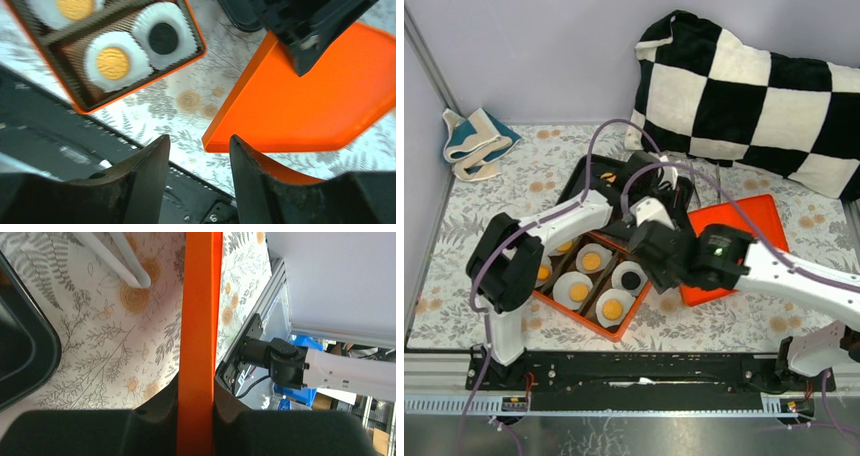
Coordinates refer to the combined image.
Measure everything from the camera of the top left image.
Prompt: The dark round disc at <163, 38> width? Use a full sentence.
Response: To grasp the dark round disc at <163, 38>, the gripper must open about 4.5 centimeters.

Prompt: Depth reading at the dark round disc at <163, 38>? Use a full sentence.
Response: Judging by eye, the dark round disc at <163, 38> is 30.9 centimeters from the camera.

